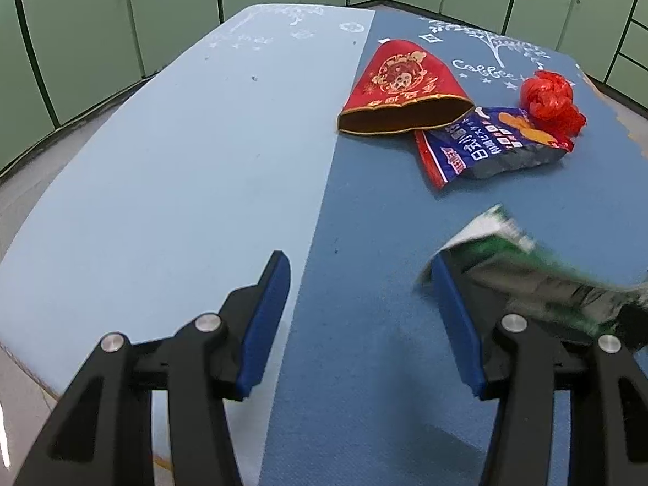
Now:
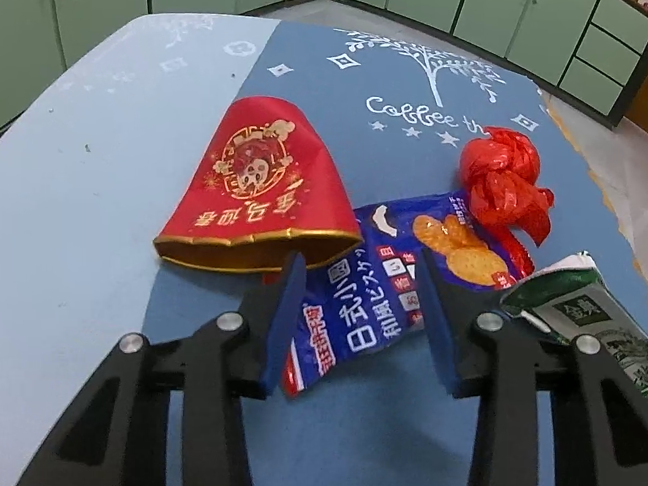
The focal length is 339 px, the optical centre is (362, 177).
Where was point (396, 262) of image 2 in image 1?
[492, 126]
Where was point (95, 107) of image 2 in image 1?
[247, 57]
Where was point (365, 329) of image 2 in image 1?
[481, 150]
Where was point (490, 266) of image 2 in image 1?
[546, 137]
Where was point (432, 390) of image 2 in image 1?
[520, 204]
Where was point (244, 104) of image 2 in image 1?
[390, 43]
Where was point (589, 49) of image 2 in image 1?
[632, 45]
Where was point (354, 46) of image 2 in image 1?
[436, 29]
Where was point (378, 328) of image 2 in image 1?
[488, 150]
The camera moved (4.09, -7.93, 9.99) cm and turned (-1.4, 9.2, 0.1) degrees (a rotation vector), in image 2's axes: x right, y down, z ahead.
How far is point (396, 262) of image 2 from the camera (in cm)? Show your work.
Match in image 1: (492, 126)
Lens distortion: too large to triangulate
Depth by eye ~ 14.2 cm
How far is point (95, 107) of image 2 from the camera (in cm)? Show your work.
Match in image 1: (247, 57)
Lens distortion: too large to triangulate
Depth by eye ~ 20.6 cm
